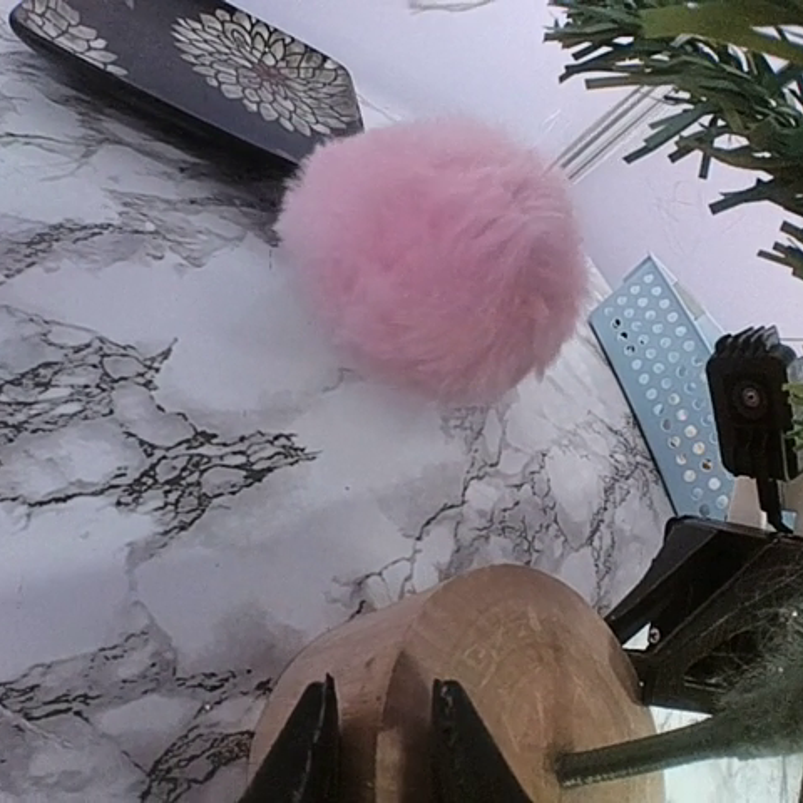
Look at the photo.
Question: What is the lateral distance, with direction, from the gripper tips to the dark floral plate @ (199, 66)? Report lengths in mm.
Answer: 103 mm left

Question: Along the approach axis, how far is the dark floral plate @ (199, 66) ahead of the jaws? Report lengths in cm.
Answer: 25.9 cm

